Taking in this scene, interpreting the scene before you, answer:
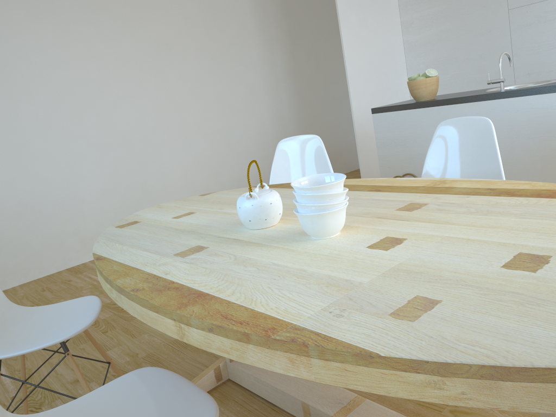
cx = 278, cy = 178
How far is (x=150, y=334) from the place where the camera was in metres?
2.59

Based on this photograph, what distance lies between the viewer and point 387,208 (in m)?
1.49

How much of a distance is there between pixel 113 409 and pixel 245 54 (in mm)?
4690

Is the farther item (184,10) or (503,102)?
(184,10)

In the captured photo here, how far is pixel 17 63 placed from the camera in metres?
3.92

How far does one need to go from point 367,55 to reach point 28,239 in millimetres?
3484

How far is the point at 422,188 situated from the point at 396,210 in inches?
10.8

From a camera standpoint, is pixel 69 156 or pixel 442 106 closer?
pixel 442 106

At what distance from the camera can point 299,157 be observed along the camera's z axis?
2.72 metres

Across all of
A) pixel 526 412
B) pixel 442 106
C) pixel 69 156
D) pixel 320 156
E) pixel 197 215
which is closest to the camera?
pixel 526 412

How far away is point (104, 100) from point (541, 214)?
13.1ft

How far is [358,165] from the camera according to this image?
6.70 meters

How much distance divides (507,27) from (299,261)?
13.2 feet

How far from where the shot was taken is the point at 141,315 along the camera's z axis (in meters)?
1.12

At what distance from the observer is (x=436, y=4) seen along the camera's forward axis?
15.4ft

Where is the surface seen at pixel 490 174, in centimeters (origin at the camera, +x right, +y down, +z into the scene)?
(90, -2, 204)

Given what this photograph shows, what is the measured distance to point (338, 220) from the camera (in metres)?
1.27

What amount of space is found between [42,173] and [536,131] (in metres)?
3.69

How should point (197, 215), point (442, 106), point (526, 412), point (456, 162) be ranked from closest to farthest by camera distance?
point (526, 412) → point (197, 215) → point (456, 162) → point (442, 106)

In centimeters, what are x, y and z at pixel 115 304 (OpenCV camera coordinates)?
(-106, 82, 313)

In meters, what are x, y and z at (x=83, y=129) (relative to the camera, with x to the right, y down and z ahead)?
(-1.73, -0.43, 4.26)

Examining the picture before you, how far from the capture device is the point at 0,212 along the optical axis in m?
3.85

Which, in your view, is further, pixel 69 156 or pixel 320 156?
pixel 69 156
